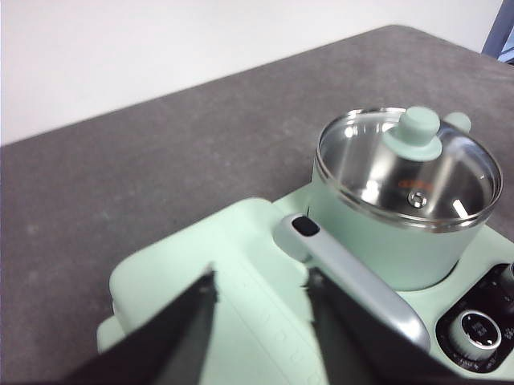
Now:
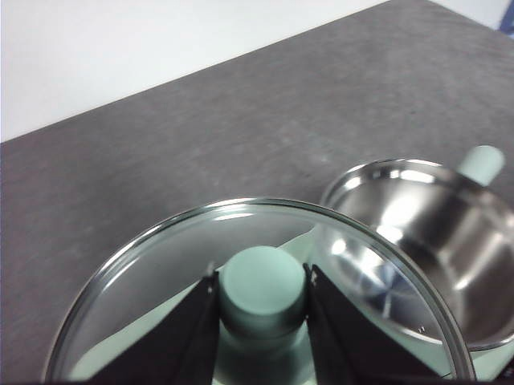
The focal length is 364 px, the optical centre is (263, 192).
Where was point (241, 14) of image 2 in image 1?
[247, 32]
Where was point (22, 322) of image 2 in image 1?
[59, 267]
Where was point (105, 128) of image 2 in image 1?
[129, 123]
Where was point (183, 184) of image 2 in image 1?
[199, 165]
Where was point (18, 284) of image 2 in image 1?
[54, 239]
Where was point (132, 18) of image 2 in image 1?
[156, 29]
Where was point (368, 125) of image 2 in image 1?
hidden
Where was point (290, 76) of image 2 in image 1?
[291, 84]
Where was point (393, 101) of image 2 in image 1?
[382, 103]
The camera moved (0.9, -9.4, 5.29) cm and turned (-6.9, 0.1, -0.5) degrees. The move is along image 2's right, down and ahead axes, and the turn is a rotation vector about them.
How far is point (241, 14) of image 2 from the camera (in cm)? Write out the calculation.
In image 1: (247, 32)
Lens distortion: small
With the camera's turn undone = (247, 32) rotated by (6.9, -0.1, 0.5) degrees = (247, -24)
Disparity in y = -24 − 14 = -38 px
Pixels from centre = -24 − 192 = -216 px
Depth = (focal length × move down − pixels from centre × move ahead) ÷ disparity = (364 × (-9.4) − (-216) × 5.29) ÷ (-38) = (-3421.6 − (-1142.64)) ÷ (-38) = -2278.96 ÷ (-38) = 60.0 cm
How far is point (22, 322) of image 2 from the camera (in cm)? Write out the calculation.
In image 1: (59, 267)
Lens distortion: small
With the camera's turn undone = (59, 267) rotated by (6.9, -0.1, 0.5) degrees = (61, 221)
Disparity in y = 221 − 322 = -101 px
Pixels from centre = 221 − 192 = 29 px
Depth = (focal length × move down − pixels from centre × move ahead) ÷ disparity = (364 × (-9.4) − 29 × 5.29) ÷ (-101) = (-3421.6 − 153.41) ÷ (-101) = -3575.01 ÷ (-101) = 35.4 cm
